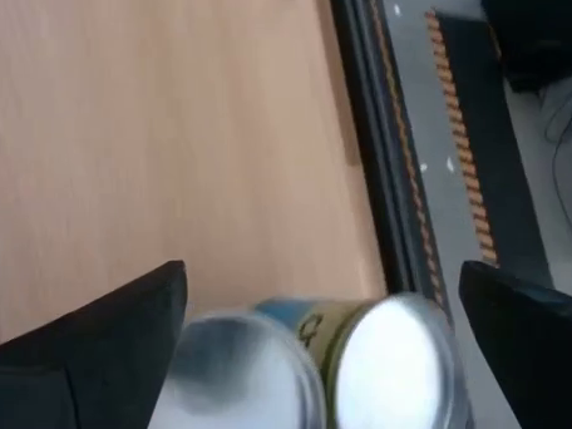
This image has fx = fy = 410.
> Left or right of the gripper: the can at (376, 341)?
(A) right (B) left
A
> up or down in the picture so the gripper points at the can at (376, 341)
(A) up (B) down
B
